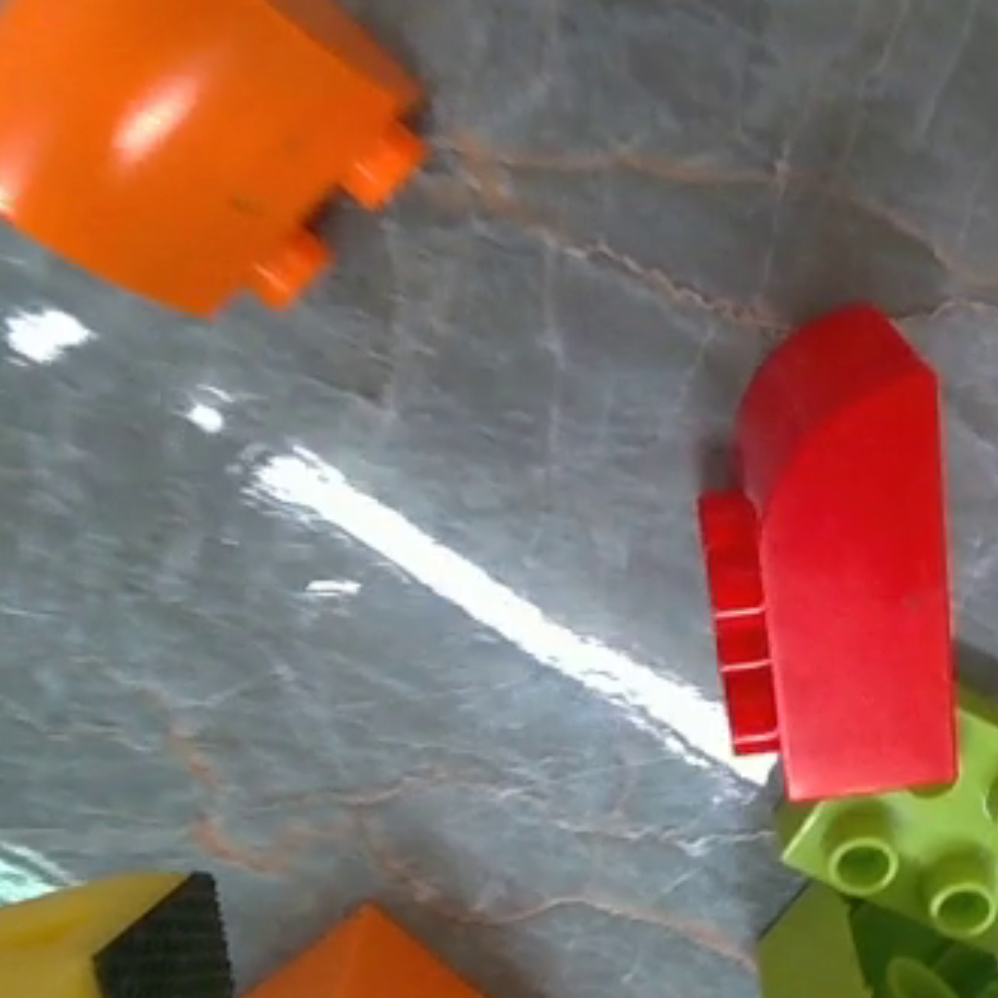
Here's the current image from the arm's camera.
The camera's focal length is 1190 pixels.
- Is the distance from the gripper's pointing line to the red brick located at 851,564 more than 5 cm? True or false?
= False
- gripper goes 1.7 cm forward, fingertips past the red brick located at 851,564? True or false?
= False
